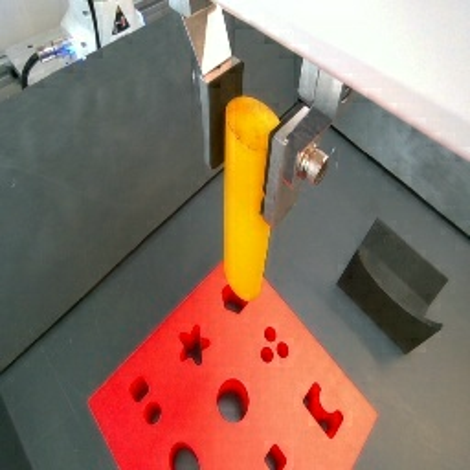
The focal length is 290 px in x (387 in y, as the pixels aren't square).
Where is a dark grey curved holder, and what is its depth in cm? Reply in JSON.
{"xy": [391, 279], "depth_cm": 45.2}
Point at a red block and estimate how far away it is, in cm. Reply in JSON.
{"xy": [235, 386], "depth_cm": 34.2}
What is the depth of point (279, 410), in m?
0.32
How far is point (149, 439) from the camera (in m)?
0.30
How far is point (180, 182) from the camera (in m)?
0.47
